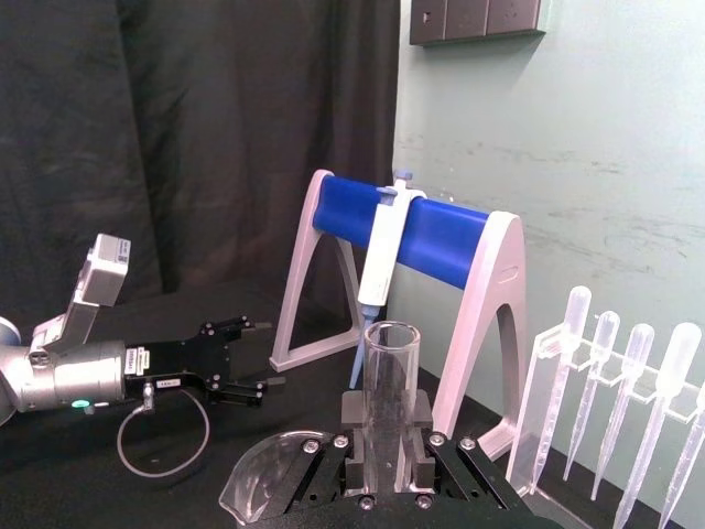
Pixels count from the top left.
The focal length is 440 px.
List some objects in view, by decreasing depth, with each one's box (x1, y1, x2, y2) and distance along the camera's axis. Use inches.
1. dark switch panel: [410, 0, 447, 44], 31.0 in
2. black curtain: [0, 0, 399, 328], 30.4 in
3. white and blue micropipette: [349, 171, 426, 389], 16.6 in
4. clear acrylic rack: [507, 324, 701, 496], 13.7 in
5. plastic transfer pipette: [530, 285, 592, 494], 13.3 in
6. plastic transfer pipette: [563, 311, 620, 481], 12.4 in
7. plastic transfer pipette: [592, 324, 654, 500], 11.7 in
8. plastic transfer pipette: [612, 323, 702, 529], 10.7 in

